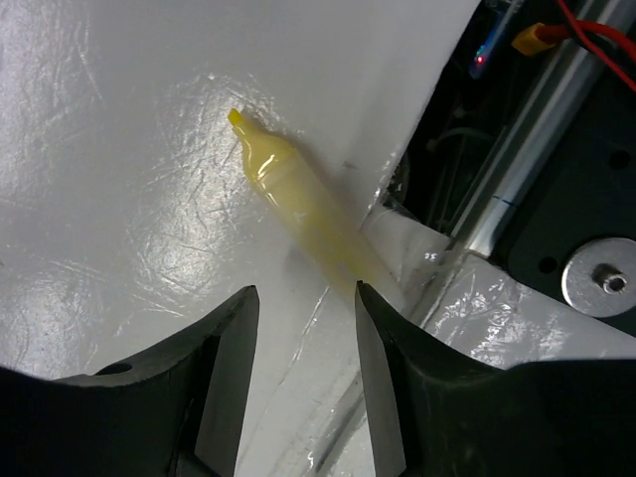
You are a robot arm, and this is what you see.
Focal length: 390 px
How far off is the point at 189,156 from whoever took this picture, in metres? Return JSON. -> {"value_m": 0.160}
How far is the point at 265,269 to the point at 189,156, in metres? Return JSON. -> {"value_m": 0.056}
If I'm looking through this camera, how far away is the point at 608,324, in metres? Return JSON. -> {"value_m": 0.137}
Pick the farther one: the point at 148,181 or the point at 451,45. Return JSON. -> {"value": "point at 148,181"}
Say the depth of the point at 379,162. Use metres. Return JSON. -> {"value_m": 0.150}
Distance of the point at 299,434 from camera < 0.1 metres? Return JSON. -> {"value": false}
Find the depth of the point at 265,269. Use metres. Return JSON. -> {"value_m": 0.168}
